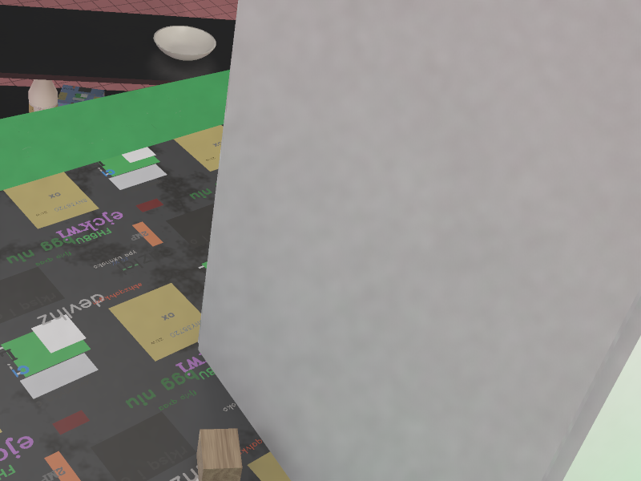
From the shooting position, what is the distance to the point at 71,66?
1.710 m

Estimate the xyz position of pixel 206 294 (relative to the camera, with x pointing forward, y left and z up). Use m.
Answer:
(0.655, 0.081, -0.038)

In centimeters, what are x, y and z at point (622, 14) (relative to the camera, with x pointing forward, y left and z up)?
(31.2, -10.2, 7.6)

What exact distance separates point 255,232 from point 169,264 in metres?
0.210

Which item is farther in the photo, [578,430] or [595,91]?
[578,430]

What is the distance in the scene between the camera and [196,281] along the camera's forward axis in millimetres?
749

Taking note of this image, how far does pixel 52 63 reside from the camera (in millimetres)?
1705

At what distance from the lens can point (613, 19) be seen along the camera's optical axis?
0.316m

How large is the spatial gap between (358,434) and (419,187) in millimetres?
170

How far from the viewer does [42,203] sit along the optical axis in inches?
31.25

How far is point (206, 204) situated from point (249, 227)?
0.866ft

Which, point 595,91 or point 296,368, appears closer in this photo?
point 595,91

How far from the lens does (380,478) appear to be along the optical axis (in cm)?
51.8

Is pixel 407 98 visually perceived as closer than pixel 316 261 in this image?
Yes

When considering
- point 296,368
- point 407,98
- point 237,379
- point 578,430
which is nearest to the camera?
point 578,430

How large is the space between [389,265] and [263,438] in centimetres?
22.5

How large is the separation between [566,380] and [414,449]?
128 millimetres

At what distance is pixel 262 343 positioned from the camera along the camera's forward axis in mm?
600

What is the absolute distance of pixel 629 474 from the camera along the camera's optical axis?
17.86 inches

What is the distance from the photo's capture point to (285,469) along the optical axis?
2.024 feet

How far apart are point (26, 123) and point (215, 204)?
0.360m

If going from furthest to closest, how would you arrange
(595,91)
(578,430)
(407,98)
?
1. (407,98)
2. (578,430)
3. (595,91)

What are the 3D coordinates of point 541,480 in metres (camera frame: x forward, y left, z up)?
(0.405, -0.097, -0.105)
